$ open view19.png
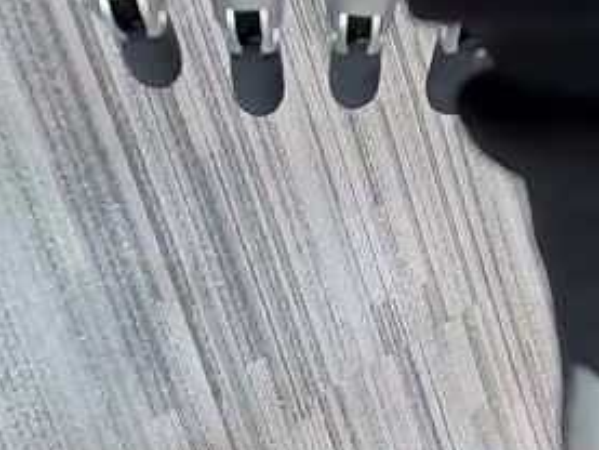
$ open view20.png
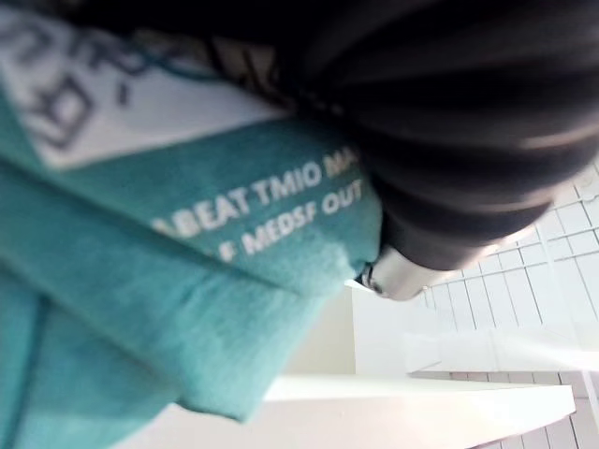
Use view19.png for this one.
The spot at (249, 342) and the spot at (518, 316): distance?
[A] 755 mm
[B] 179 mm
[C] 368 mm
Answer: C
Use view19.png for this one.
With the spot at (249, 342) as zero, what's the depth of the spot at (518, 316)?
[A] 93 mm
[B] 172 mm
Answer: B
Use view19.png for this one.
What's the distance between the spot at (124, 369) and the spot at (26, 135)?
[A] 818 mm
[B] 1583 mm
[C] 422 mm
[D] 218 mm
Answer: D
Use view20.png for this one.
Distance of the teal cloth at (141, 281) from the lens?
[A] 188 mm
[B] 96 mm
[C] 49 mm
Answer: C
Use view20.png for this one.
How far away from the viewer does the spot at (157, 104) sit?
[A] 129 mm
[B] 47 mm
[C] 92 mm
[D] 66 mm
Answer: B
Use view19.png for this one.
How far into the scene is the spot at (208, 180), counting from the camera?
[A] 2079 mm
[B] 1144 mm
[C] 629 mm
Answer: C
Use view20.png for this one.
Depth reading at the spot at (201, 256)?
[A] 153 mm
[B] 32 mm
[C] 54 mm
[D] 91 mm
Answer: C
